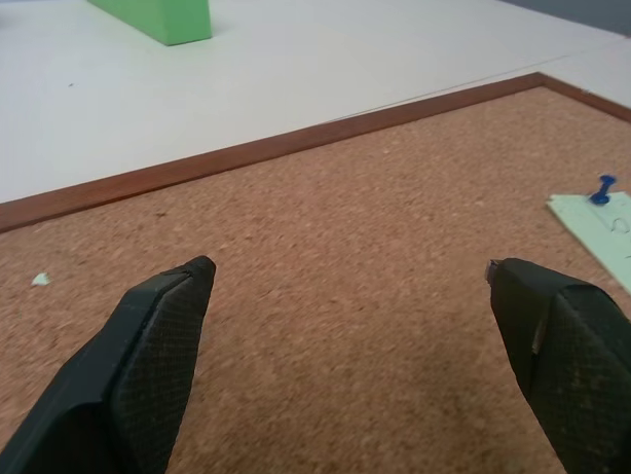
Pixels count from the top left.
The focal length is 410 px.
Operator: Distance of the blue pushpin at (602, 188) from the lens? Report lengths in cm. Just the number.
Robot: 18.7
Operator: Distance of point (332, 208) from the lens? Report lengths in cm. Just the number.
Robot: 18.0
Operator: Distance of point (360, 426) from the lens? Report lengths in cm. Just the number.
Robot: 10.9
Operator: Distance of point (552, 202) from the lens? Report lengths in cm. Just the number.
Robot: 19.0
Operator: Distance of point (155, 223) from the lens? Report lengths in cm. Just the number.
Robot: 16.7
